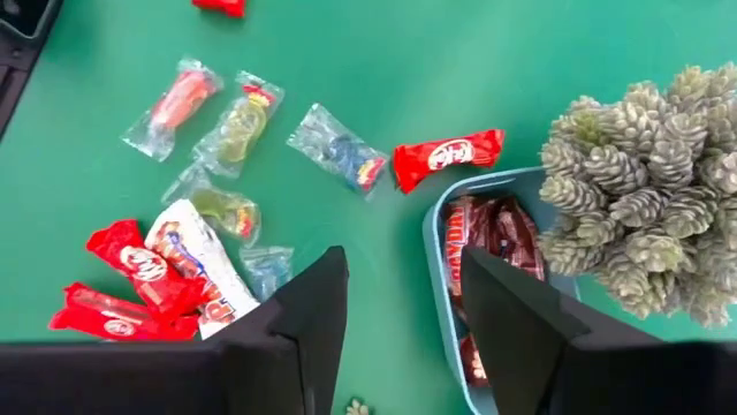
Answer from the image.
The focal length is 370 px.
Left or right of the claw is the spiky plant located at 645,196?
right
How far must you still advance to be level with the spiky plant located at 645,196?
8.1 cm
